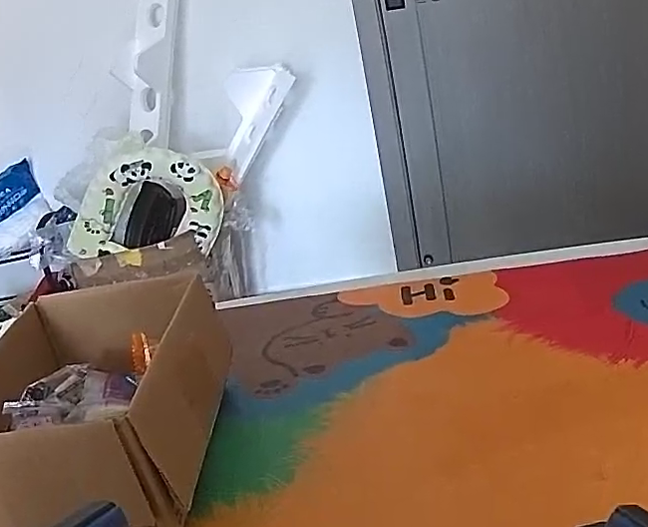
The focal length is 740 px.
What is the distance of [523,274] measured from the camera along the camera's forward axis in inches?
26.51

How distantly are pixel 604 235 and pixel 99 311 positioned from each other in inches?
72.59

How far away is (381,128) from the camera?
2.040 meters

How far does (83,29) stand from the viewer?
1986 mm

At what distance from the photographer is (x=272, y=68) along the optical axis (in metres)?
1.925

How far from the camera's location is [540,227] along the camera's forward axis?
2.122 m

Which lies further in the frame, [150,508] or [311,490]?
[311,490]

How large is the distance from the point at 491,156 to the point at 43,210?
51.92 inches

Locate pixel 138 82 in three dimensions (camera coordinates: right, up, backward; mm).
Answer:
(-495, 486, -1911)

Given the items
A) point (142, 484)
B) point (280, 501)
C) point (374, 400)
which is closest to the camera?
point (142, 484)

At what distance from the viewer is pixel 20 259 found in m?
2.027

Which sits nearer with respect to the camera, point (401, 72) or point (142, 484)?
point (142, 484)

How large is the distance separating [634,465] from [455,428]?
0.410 feet

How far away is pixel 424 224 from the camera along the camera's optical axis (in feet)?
7.043

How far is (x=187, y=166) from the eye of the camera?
1.787 metres

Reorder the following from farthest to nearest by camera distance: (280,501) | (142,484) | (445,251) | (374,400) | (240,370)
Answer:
(445,251) → (240,370) → (374,400) → (280,501) → (142,484)

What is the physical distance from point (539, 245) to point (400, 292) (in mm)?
1557

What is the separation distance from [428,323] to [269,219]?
1574 mm

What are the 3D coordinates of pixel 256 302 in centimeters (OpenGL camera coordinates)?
(-6.6, -3.8, -73.4)

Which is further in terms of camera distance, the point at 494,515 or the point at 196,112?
the point at 196,112

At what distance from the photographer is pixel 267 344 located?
64.8cm

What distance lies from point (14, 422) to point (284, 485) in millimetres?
183

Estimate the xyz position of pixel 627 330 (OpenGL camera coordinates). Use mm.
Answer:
(238, -50, -552)
